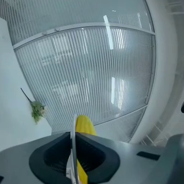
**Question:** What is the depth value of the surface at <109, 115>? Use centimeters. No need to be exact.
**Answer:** Approximately 94 centimeters.

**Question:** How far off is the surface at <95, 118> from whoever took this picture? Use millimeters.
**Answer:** 870 millimeters from the camera.

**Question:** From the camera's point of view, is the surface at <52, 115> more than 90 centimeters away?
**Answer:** No.

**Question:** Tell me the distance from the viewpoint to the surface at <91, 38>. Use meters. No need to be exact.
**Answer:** Somewhere near 0.53 meters.

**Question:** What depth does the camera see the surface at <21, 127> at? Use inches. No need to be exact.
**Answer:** Roughly 10 inches from the viewpoint.

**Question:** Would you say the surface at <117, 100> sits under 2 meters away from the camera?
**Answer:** Yes.

